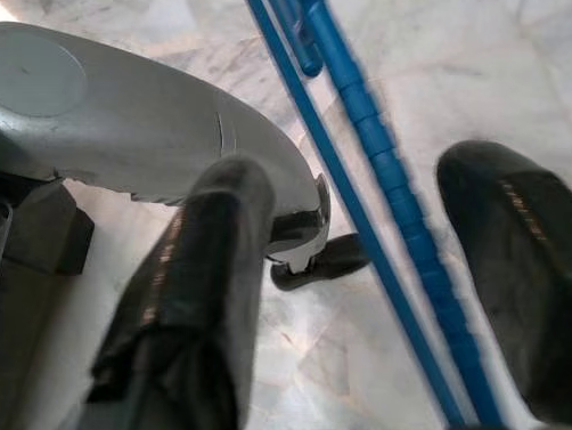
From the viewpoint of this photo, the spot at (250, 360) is 8.6 centimetres away.
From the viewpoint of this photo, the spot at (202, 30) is 115.9 centimetres away.
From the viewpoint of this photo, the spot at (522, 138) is 82.2 centimetres away.
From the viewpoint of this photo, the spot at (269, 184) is 9.8 centimetres away.
